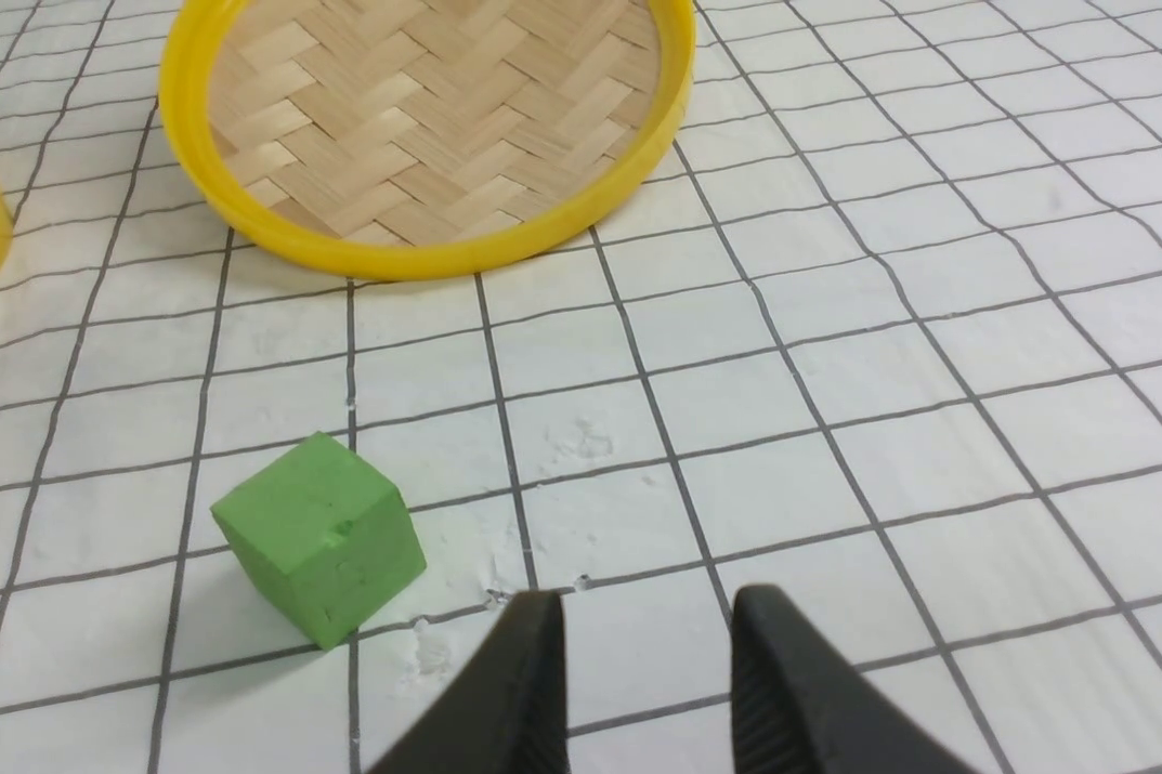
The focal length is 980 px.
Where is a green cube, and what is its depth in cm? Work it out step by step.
Pixel: (318, 538)
Edge pixels: (268, 464), (382, 608)
Span in pixels = sqrt((382 - 268)**2 + (608 - 464)**2) = 184 px
Physical span ~ 4.5 cm
Depth = focal length * physical span / span in pixels = 980 * 4.5 / 184 = 24.0 cm
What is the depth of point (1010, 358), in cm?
30.6
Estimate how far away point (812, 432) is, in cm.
28.9
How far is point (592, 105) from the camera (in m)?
0.41
